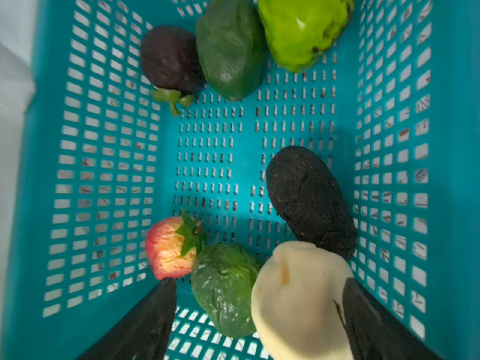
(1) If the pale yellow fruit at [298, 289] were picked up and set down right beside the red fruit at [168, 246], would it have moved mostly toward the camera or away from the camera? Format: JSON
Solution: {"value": "away from the camera"}
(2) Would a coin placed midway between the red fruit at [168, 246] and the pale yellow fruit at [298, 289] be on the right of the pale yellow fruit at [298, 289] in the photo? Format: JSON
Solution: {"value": "no"}
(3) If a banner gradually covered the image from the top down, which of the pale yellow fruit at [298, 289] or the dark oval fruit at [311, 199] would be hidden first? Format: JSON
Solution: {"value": "the dark oval fruit"}
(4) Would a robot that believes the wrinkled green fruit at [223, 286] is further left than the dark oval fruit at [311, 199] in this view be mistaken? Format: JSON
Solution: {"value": "no"}
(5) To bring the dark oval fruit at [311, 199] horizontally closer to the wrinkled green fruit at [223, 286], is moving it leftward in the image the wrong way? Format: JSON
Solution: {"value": "no"}
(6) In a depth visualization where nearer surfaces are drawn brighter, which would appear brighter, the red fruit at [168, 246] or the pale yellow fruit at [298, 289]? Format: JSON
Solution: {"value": "the pale yellow fruit"}
